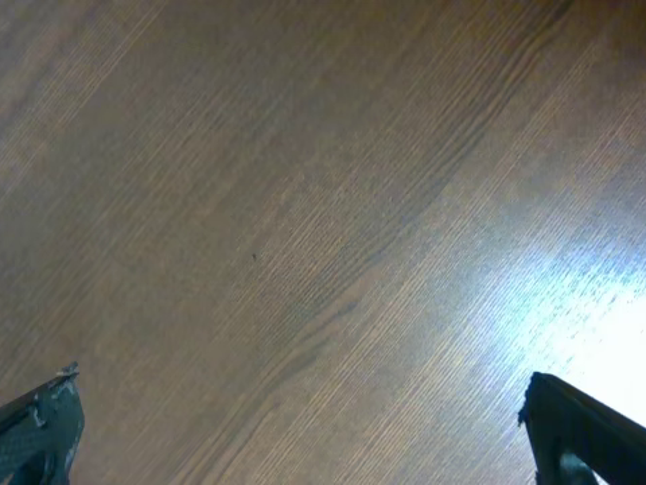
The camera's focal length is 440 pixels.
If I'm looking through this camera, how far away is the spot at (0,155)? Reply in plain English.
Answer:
From where the picture was taken, the spot at (0,155) is about 34.2 cm away.
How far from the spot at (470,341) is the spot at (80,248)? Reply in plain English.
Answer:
Going straight from the spot at (80,248) to the spot at (470,341) covers 31.4 cm.
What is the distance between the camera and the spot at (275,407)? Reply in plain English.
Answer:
The camera is separated from the spot at (275,407) by 32.9 cm.
